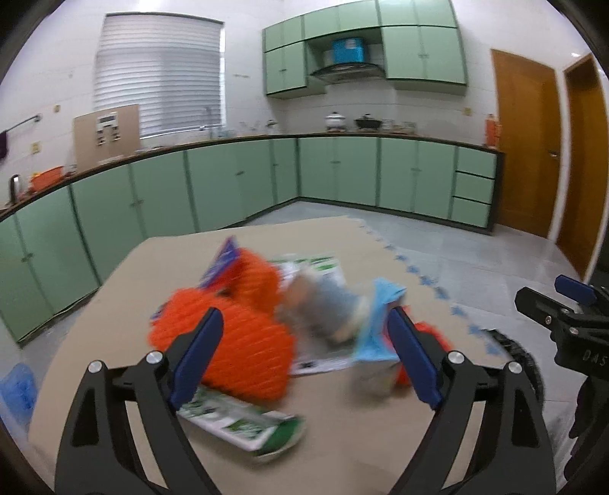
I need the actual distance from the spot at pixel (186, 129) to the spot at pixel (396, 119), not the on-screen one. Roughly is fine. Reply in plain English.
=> Close to 7 feet.
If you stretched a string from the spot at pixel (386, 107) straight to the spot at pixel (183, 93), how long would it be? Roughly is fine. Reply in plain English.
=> Somewhere around 7 feet.
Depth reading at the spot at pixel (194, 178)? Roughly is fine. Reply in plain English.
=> Maybe 5 feet.
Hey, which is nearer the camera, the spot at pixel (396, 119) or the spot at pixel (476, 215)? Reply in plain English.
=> Should be the spot at pixel (476, 215).
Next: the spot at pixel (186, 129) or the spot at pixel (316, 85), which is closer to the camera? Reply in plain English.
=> The spot at pixel (186, 129), I think.
